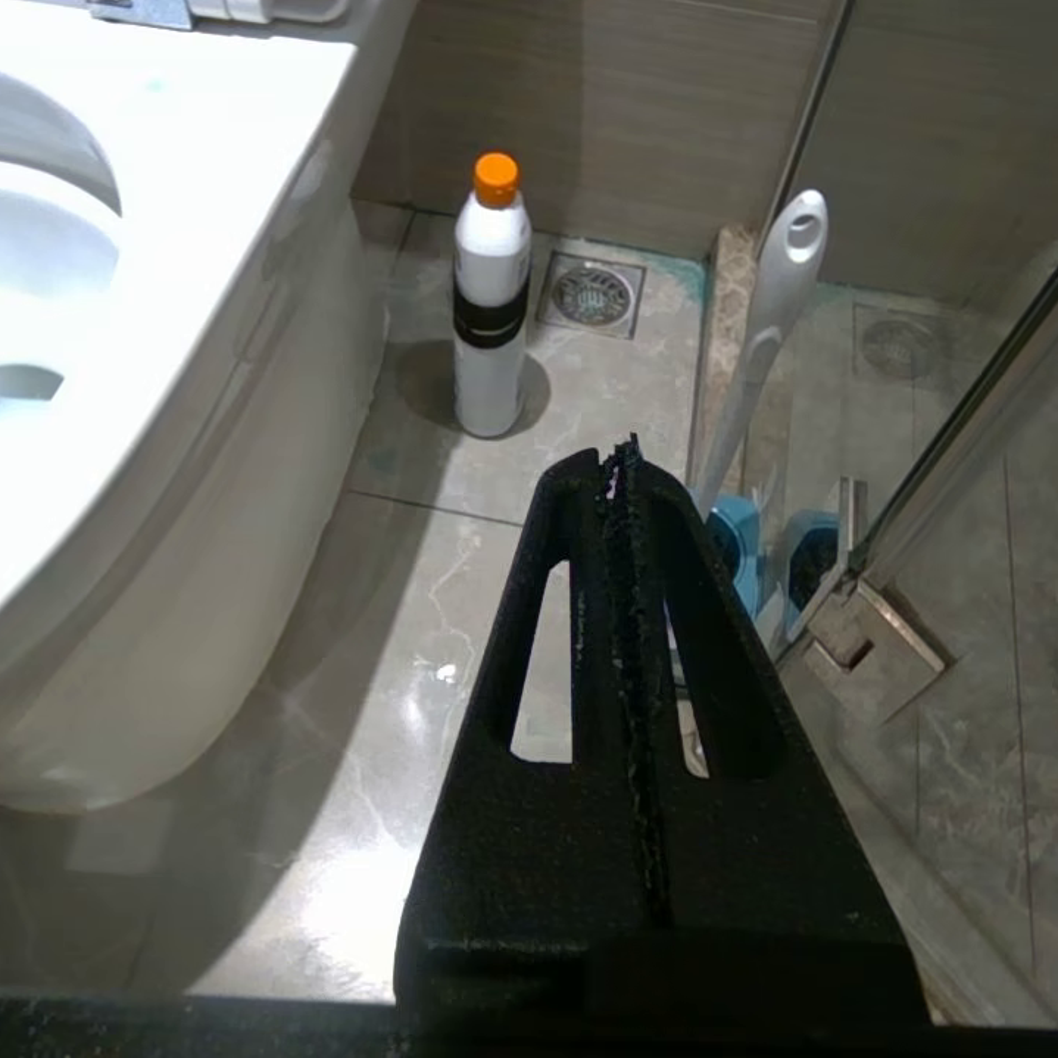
Q: What width must the gripper clear to close on the cleaner @ [493, 221]? No need to be exact.
A: about 6 centimeters
